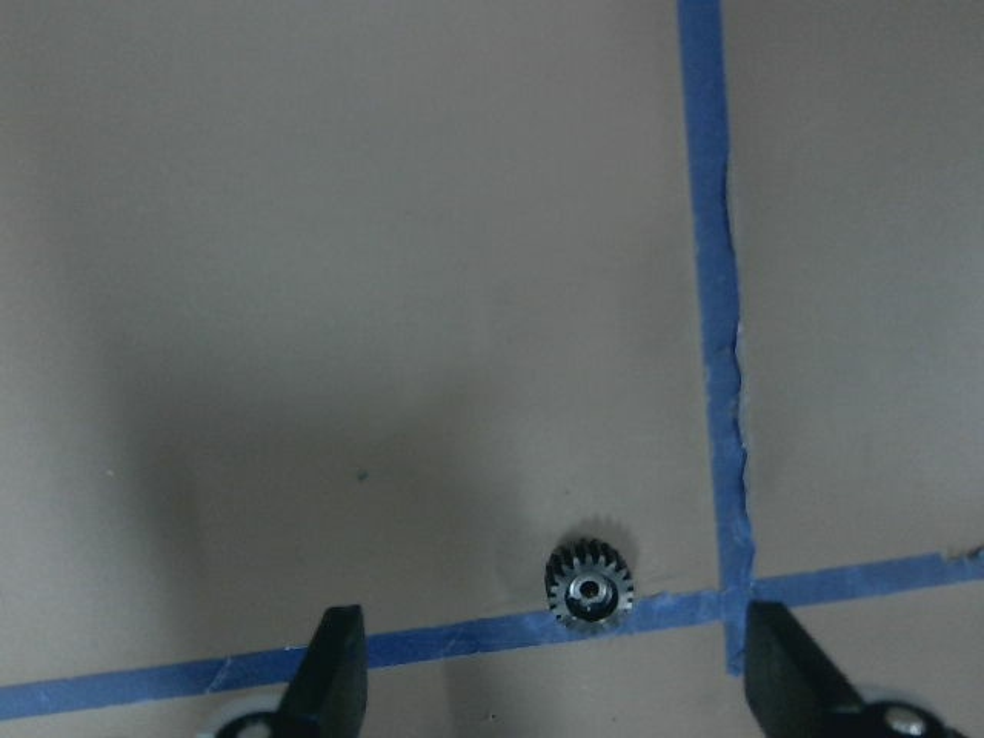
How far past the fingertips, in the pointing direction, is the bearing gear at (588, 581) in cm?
approx. 2.1 centimeters
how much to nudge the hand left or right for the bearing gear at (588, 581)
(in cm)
1.1 centimeters to the right
